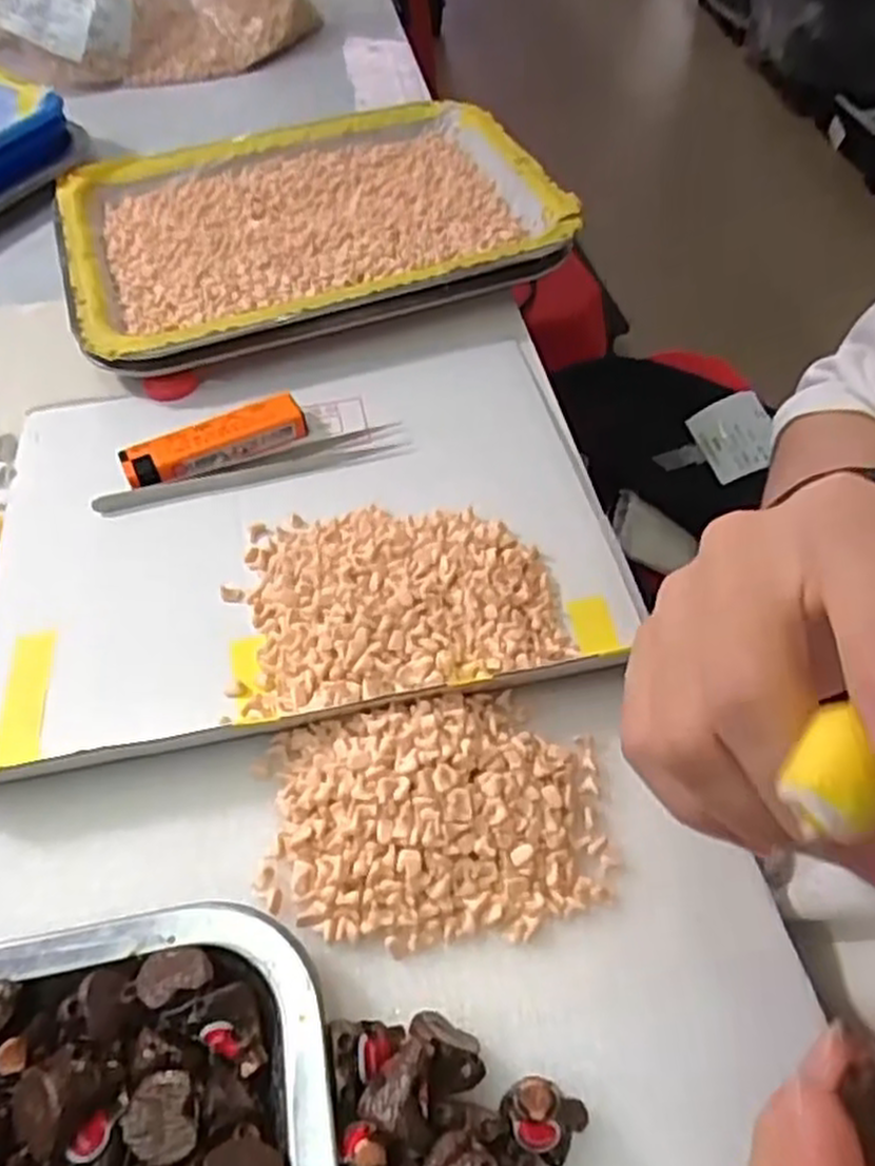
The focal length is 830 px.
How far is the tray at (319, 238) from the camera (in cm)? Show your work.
Edge pixels: (66, 298), (578, 201)
Physical size parallel to the image plane ≈ 28.7 cm
Size in pixels = √((578 - 66)² + (298 - 201)²) = 521 px
Distance from the camera = focal length × physical size / size in pixels = 830 × 28.7 / 521 = 45.7 cm
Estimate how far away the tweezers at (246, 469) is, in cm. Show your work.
Edge pixels: (90, 507), (397, 432)
Physical size parallel to the image plane ≈ 13.8 cm
Size in pixels = √((397 - 90)² + (507 - 432)²) = 316 px
Distance from the camera = focal length × physical size / size in pixels = 830 × 13.8 / 316 = 36.2 cm
